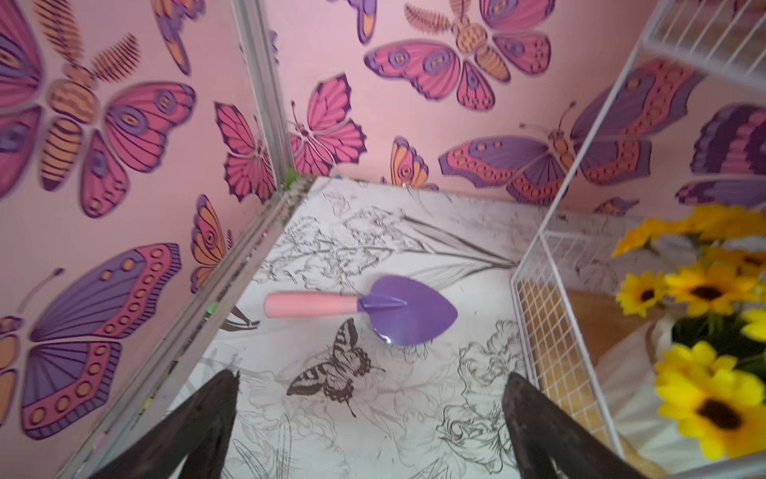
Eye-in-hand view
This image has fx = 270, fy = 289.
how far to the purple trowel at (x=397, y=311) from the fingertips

7.5 in.

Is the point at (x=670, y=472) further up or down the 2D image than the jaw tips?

Down.

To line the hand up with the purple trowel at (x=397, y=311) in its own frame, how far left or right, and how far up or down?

Right by 1.1 in and down by 4.2 in.

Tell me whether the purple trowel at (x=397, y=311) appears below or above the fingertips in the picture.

Above.

